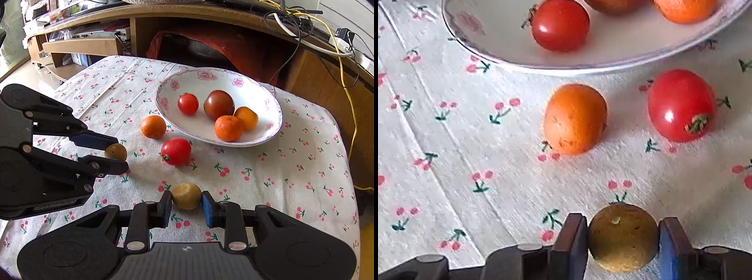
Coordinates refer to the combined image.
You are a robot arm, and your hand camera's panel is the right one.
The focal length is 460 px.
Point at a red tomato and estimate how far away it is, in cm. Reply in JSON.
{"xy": [560, 24], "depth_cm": 21.9}
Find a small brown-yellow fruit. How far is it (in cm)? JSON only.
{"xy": [624, 238], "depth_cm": 14.2}
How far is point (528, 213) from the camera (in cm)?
18.2
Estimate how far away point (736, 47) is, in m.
0.231
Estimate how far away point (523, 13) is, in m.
0.258
